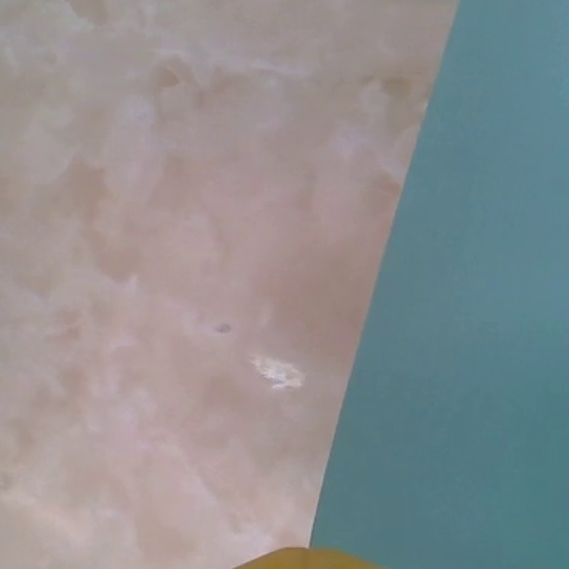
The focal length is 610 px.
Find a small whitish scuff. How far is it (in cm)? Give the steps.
Pixel: (282, 374)
Endpoints: (254, 367), (303, 382)
Size in pixels = sqrt((303 - 254)^2 + (382 - 367)^2) = 51 px
Physical size ≈ 1.8 cm
Distance from the camera = focal length * physical size / size in pixels = 610 * 1.8 / 51 = 21.5 cm
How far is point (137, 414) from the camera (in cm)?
21.6
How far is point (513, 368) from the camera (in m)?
0.178
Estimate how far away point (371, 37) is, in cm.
21.4
